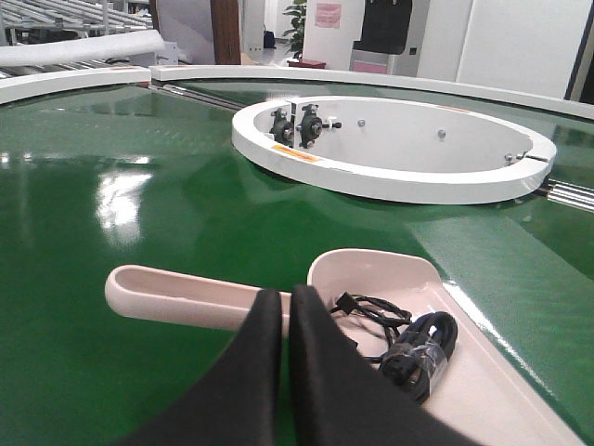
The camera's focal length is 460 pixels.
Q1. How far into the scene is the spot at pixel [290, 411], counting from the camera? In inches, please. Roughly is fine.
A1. 11

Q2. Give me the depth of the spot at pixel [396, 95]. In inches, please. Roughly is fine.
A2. 59

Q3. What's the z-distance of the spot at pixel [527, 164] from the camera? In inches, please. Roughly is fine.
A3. 28

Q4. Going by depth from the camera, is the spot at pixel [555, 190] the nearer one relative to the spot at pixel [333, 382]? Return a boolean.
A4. False

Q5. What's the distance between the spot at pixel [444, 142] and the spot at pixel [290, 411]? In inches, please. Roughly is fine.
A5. 37

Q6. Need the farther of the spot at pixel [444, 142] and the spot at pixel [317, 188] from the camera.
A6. spot at pixel [444, 142]

